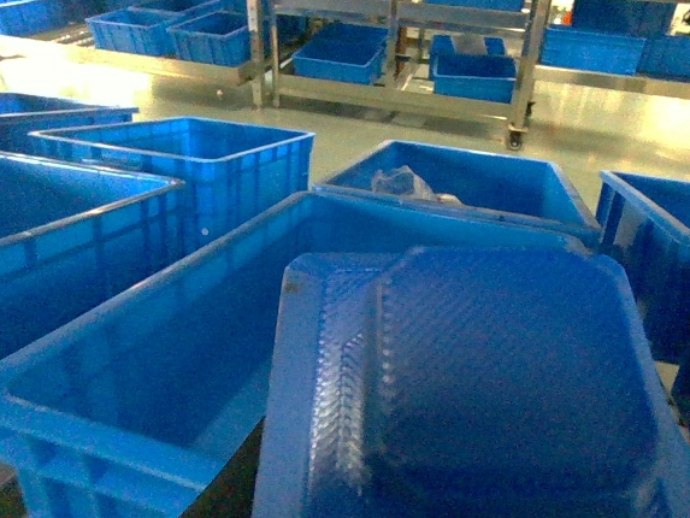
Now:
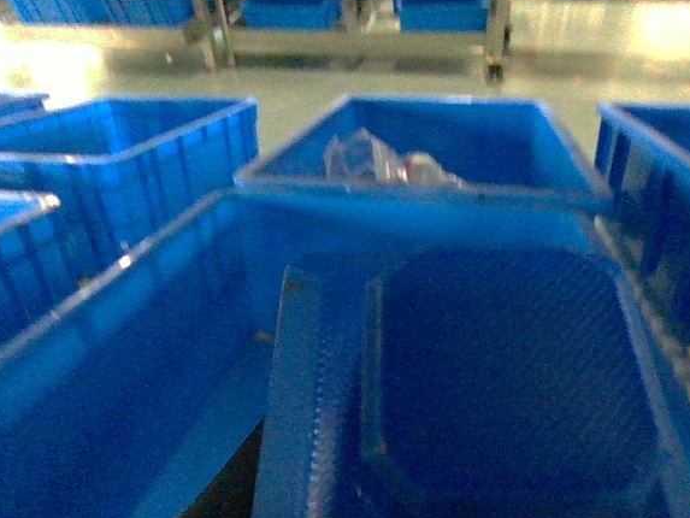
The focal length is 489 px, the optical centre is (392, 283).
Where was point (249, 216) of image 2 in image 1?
[322, 213]
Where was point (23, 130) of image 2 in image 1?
[124, 132]
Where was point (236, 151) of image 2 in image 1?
[294, 173]
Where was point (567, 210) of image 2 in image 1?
[565, 234]
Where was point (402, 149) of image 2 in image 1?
[433, 188]
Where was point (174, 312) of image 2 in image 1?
[267, 269]
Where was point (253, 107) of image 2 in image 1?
[311, 138]
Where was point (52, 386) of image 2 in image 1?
[205, 289]
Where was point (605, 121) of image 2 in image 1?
[605, 183]
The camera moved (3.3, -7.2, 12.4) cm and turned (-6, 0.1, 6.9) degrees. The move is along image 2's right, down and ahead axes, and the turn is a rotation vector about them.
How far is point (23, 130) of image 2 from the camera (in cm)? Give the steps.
In image 1: (124, 132)
Lens distortion: small
With the camera's turn undone = (124, 132) rotated by (6, -0.1, -6.9) degrees = (93, 109)
Parallax in x = 93 - 23 = 70 px
Pixels from centre = 93 - 392 = -299 px
Depth = (focal length * move right - pixels from centre * move ahead) / parallax = (489 * 3.3 - (-299) * 12.4) / 70 = (1613.7 - (-3707.6)) / 70 = 5321.3 / 70 = 76.0 cm
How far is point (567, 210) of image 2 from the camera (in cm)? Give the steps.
In image 1: (565, 234)
Lens distortion: small
With the camera's turn undone = (565, 234) rotated by (6, -0.1, -6.9) degrees = (557, 161)
Parallax in y = 161 - 210 = -49 px
Pixels from centre = 161 - 283 = -122 px
Depth = (focal length * move down - pixels from centre * move ahead) / parallax = (489 * (-7.2) - (-122) * 12.4) / (-49) = (-3520.8 - (-1512.8)) / (-49) = -2008 / (-49) = 41.0 cm
